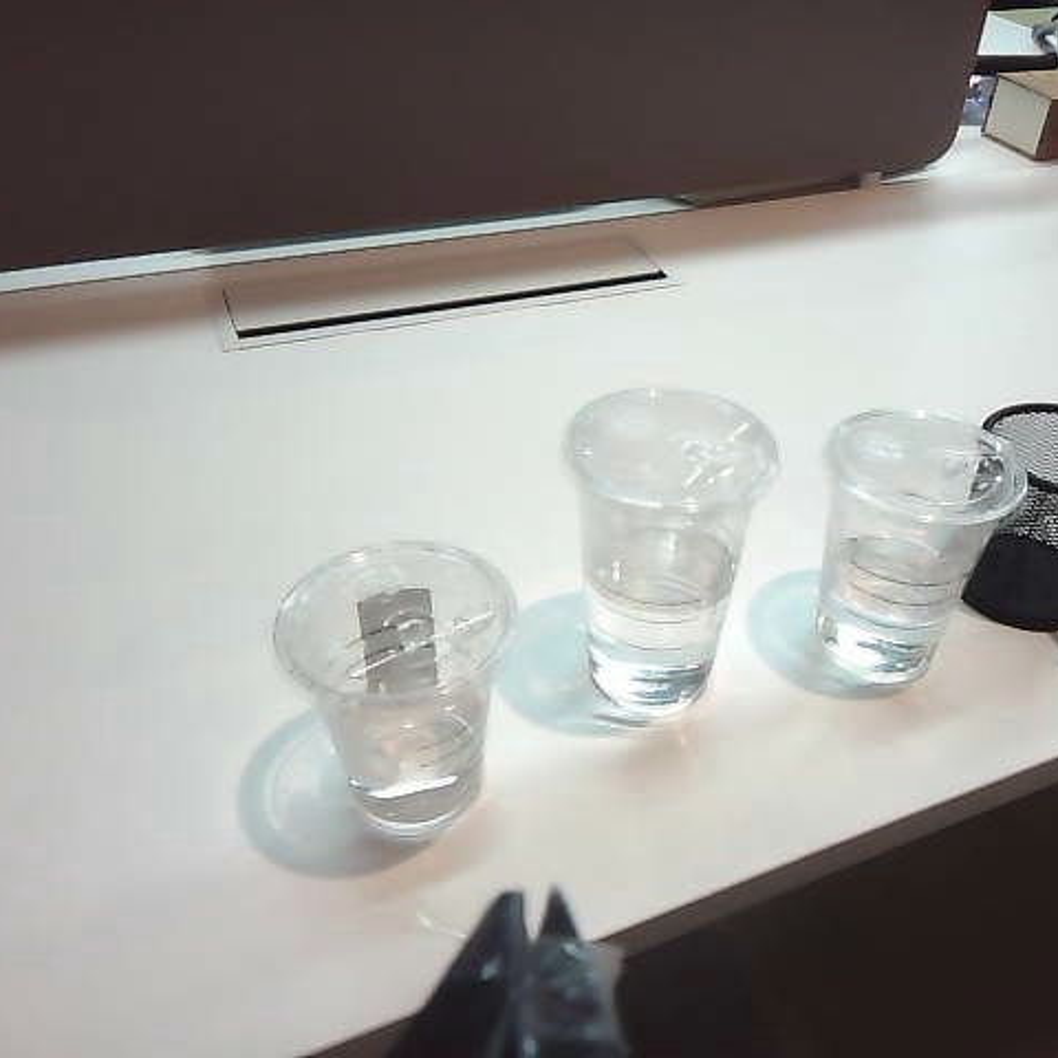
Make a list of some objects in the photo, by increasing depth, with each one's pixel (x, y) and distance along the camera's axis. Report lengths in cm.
1. clear plastic cup: [397, 646]; 40.9 cm
2. clear plastic cup: [668, 481]; 42.8 cm
3. clear plastic cup: [920, 497]; 46.4 cm

